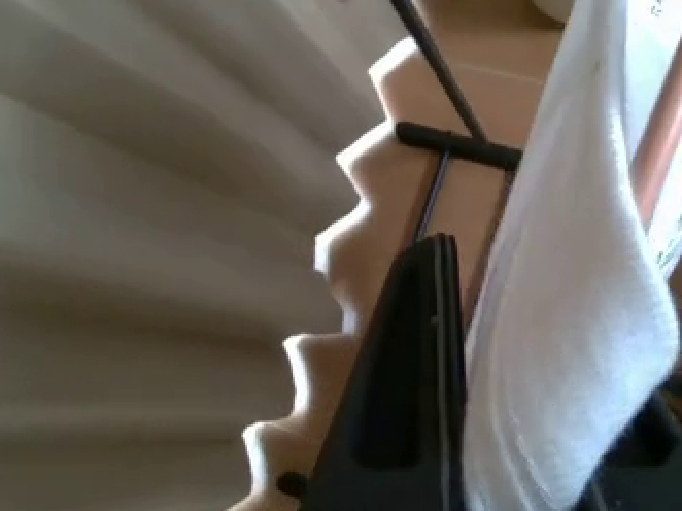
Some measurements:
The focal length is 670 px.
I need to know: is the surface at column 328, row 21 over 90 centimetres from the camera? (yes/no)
yes
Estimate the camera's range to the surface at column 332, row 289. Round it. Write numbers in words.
one hundred thirty-nine centimetres
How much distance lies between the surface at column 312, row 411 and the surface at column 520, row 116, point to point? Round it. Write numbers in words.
seventy-two centimetres
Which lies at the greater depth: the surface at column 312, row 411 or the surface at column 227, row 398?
the surface at column 312, row 411
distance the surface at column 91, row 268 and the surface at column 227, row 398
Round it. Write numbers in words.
forty-three centimetres
